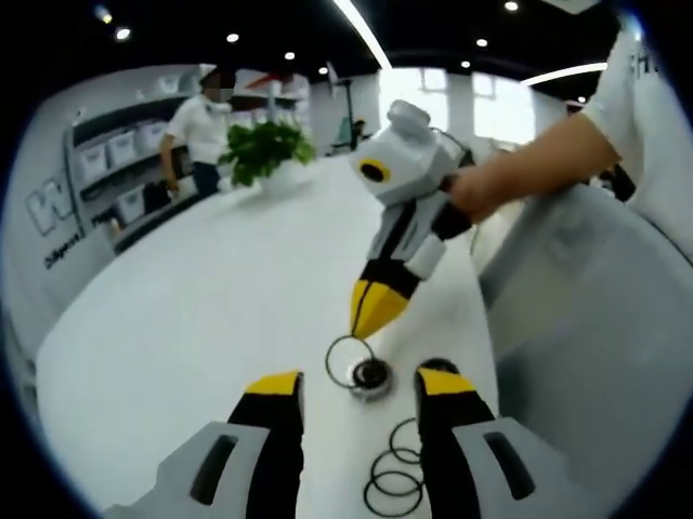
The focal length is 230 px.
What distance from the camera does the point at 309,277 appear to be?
35.0 cm

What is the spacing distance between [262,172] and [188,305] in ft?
1.753

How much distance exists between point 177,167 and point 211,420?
9.159 feet

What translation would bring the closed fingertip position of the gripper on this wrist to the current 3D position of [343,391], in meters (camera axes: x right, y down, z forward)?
(-0.013, 0.060, 0.077)

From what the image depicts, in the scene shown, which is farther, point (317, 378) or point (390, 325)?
point (390, 325)

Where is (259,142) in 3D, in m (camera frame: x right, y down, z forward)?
(-0.307, -0.402, 0.622)

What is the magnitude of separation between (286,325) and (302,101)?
4.406 metres

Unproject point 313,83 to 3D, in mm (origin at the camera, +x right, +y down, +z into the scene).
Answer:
(-839, -3773, 3597)

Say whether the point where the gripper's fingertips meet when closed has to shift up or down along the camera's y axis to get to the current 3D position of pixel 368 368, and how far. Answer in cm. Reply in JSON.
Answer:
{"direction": "down", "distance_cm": 3.3}

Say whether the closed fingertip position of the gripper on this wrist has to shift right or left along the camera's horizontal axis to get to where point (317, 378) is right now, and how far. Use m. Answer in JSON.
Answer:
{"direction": "left", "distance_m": 0.039}

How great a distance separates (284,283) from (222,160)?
594 millimetres

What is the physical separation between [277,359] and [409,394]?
142mm

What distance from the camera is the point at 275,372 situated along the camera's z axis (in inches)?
8.37

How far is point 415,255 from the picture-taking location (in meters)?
0.159

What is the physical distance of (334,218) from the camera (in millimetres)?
541

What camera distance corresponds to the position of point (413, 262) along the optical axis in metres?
0.159

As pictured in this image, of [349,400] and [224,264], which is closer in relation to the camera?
[349,400]

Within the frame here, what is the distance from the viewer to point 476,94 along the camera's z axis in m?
3.156

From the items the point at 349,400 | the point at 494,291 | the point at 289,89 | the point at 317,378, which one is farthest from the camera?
the point at 289,89

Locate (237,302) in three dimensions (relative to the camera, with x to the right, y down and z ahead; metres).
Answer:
(-0.175, 0.054, 0.312)

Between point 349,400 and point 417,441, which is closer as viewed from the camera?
point 417,441

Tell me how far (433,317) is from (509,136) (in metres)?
5.140

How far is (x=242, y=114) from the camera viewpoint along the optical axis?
2.333 meters

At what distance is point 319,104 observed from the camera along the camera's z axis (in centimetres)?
382.8

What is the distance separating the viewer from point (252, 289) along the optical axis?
13.21 inches

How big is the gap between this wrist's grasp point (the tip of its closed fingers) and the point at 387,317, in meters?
0.060

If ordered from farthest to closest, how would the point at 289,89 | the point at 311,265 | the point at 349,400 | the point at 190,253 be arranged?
the point at 289,89 > the point at 190,253 > the point at 311,265 > the point at 349,400
